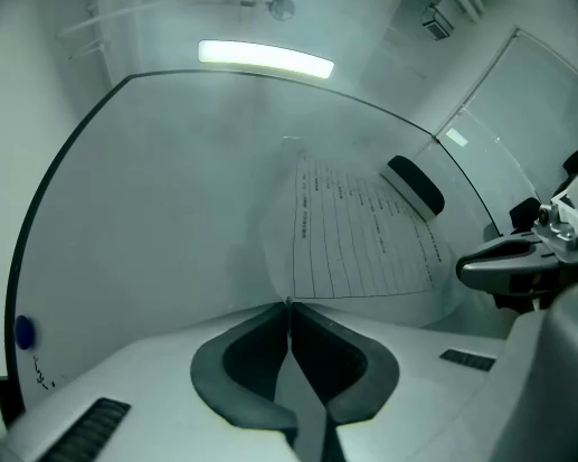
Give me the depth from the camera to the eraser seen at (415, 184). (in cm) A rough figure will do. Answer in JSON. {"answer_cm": 22}
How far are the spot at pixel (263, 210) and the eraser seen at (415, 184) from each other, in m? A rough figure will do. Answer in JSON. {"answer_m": 0.24}
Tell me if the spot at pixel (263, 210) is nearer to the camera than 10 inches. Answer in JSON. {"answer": true}
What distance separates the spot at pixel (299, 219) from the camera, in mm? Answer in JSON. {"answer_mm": 159}
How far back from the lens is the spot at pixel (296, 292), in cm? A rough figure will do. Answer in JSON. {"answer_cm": 14}
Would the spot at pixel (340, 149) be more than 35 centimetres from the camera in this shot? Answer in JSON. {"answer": false}
